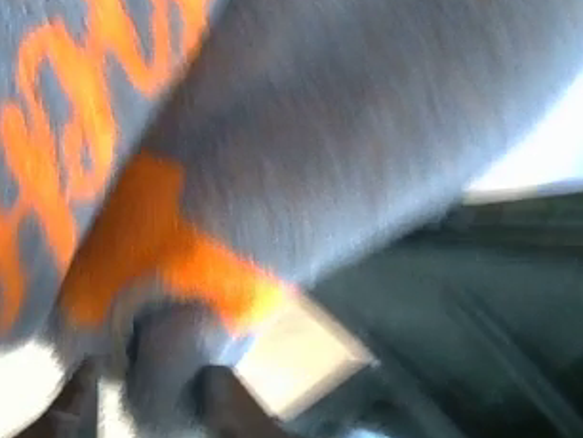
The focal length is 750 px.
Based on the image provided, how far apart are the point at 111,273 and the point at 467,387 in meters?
0.090

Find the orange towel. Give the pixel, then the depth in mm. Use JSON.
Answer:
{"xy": [40, 48], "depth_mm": 110}

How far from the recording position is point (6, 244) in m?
0.116

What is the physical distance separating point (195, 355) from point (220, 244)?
0.072ft

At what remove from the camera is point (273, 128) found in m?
0.131

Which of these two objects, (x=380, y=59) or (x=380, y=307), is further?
(x=380, y=307)

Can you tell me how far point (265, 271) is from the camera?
0.135 m

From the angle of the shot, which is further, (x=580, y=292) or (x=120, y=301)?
(x=580, y=292)

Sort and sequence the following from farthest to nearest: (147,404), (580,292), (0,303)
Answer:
(580,292) > (147,404) > (0,303)

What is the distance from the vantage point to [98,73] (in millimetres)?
118

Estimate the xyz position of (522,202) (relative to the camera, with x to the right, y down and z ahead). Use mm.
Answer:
(49, -3, 172)

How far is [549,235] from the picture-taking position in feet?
0.534

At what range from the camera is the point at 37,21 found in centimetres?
10.8

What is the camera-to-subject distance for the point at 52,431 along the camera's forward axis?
95 millimetres

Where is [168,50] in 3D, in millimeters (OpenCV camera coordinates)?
(-21, -28, 126)

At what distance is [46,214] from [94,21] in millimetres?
32

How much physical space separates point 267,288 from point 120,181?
33 mm

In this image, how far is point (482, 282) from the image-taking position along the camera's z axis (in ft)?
0.535
